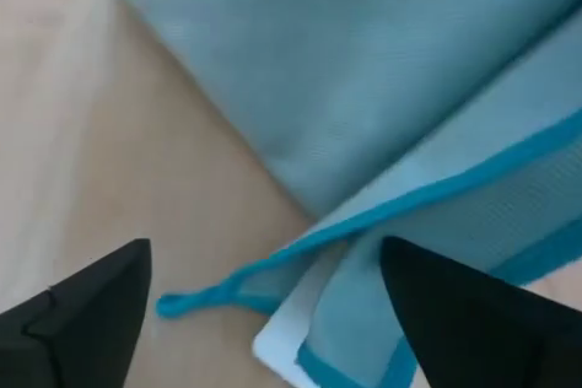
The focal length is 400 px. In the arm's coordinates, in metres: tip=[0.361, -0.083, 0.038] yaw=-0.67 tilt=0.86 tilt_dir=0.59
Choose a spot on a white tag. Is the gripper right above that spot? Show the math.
White tag: at (281, 337)
Spot straight below the gripper: (221, 290)
Offset right in the image ~ 0.022 m
Offset up in the image ~ -0.015 m
Image right, in the arm's axes = (cos(yaw), sin(yaw)) = (cos(-0.67), sin(-0.67)) = (0.784, -0.621)
Image up, in the arm's axes = (-sin(yaw), cos(yaw)) = (0.621, 0.784)
Move = offset right * image right + offset up * image up = 0.022 * (0.784, -0.621) + (-0.015) * (0.621, 0.784) = (0.008, -0.025) m
Goal = tip + move = (0.361, -0.083) + (0.008, -0.025) = (0.369, -0.108) m
Length of the move = sqrt(0.008**2 + (-0.025)**2) = 0.026 m
Lined up (within 0.02 m)? 0.026 >= 0.02, so no
